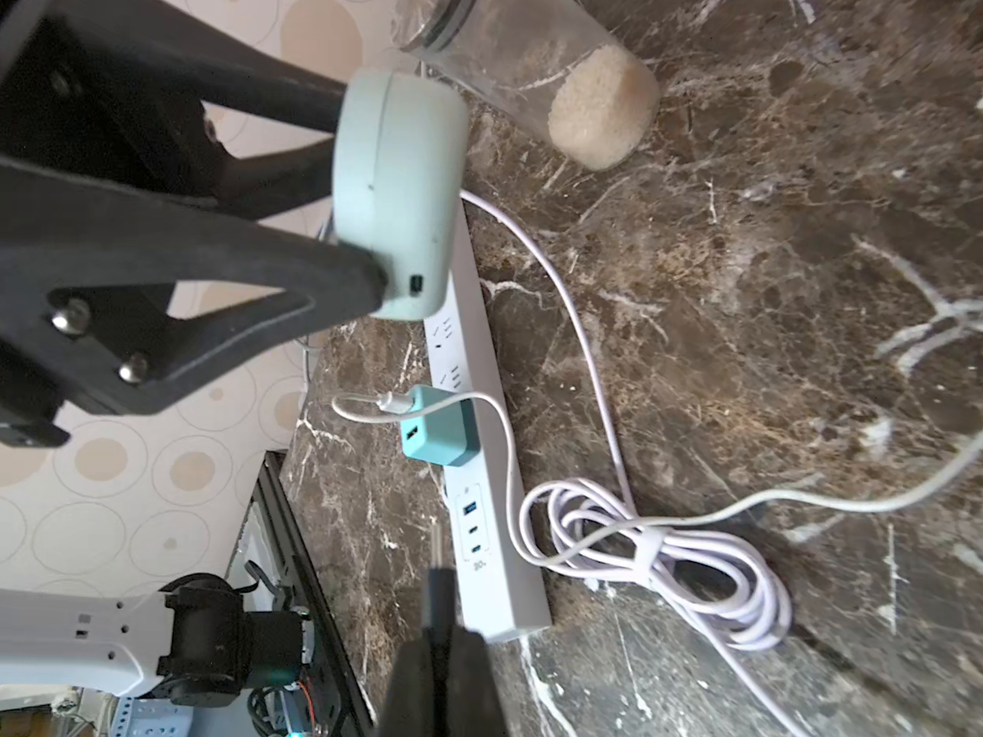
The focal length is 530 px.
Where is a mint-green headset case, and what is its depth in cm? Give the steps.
Location: (407, 151)
Edge pixels: (332, 187), (454, 205)
Size in the image = √((454 − 332)² + (205 − 187)²) = 123 px
True size ≈ 2.4 cm
Depth = focal length × true size ÷ size in the image = 530 × 2.4 ÷ 123 = 10.3 cm
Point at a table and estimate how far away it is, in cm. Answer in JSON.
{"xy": [836, 257], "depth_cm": 22.7}
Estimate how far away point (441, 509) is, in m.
0.42
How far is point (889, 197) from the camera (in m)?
0.22
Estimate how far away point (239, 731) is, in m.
0.64
